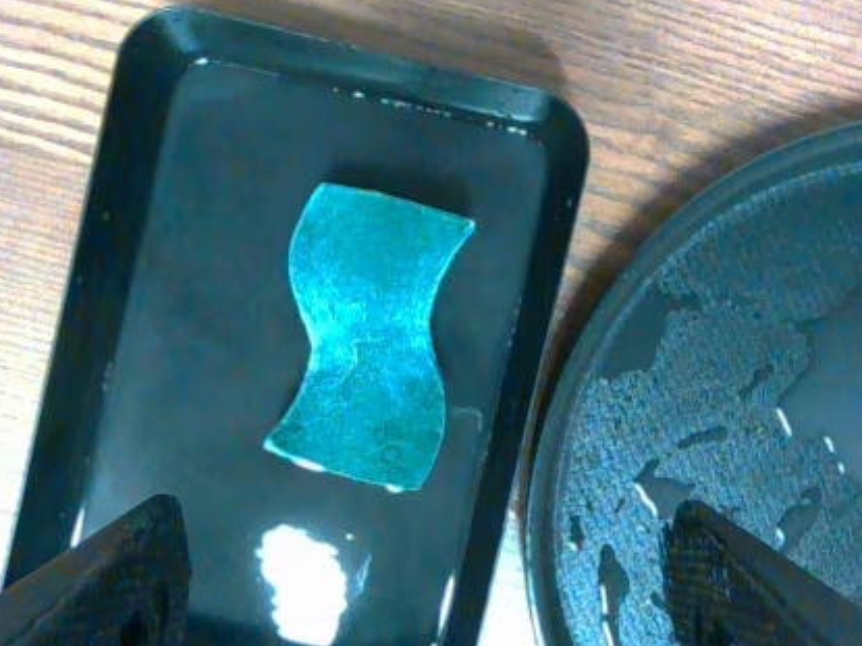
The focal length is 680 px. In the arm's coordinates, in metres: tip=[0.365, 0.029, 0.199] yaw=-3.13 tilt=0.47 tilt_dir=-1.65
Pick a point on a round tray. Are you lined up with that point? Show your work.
Round tray: at (599, 495)
Going straight down, the gripper lands at: (401, 385)
Error right in the image ≈ 0.090 m
Error up in the image ≈ -0.052 m
Image right, in the arm's axes = (cos(yaw), sin(yaw)) = (cos(-3.13), sin(-3.13)) = (-1.000, -0.012)
Image up, in the arm's axes = (-sin(yaw), cos(yaw)) = (0.012, -1.000)
Move = error right · image right + error up · image up = 0.090 · (-1.000, -0.012) + (-0.052) · (0.012, -1.000) = (-0.091, 0.051) m
New position = tip + move = (0.365, 0.029) + (-0.091, 0.051) = (0.274, 0.080) m
Length of the move = √((-0.091)² + 0.051²) = 0.104 m
Lined up (within 0.02 m)? 0.104 ≥ 0.02, so no
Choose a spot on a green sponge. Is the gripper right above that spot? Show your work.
Green sponge: at (376, 244)
Going straight down, the gripper lands at: (401, 385)
Error right in the image ≈ -0.011 m
Error up in the image ≈ 0.057 m
Image right, in the arm's axes = (cos(yaw), sin(yaw)) = (cos(-3.13), sin(-3.13)) = (-1.000, -0.012)
Image up, in the arm's axes = (-sin(yaw), cos(yaw)) = (0.012, -1.000)
Move = error right · image right + error up · image up = -0.011 · (-1.000, -0.012) + 0.057 · (0.012, -1.000) = (0.012, -0.057) m
New position = tip + move = (0.365, 0.029) + (0.012, -0.057) = (0.377, -0.028) m
Length of the move = √(0.012² + (-0.057)²) = 0.058 m
Lined up (within 0.02 m)? 0.058 ≥ 0.02, so no
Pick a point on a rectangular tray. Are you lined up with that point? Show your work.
Rectangular tray: at (258, 111)
Going straight down, the gripper lands at: (401, 385)
Error right in the image ≈ -0.065 m
Error up in the image ≈ 0.118 m
Image right, in the arm's axes = (cos(yaw), sin(yaw)) = (cos(-3.13), sin(-3.13)) = (-1.000, -0.012)
Image up, in the arm's axes = (-sin(yaw), cos(yaw)) = (0.012, -1.000)
Move = error right · image right + error up · image up = -0.065 · (-1.000, -0.012) + 0.118 · (0.012, -1.000) = (0.066, -0.117) m
New position = tip + move = (0.365, 0.029) + (0.066, -0.117) = (0.431, -0.088) m
Length of the move = √(0.066² + (-0.117)²) = 0.134 m
Lined up (within 0.02 m)? 0.134 ≥ 0.02, so no
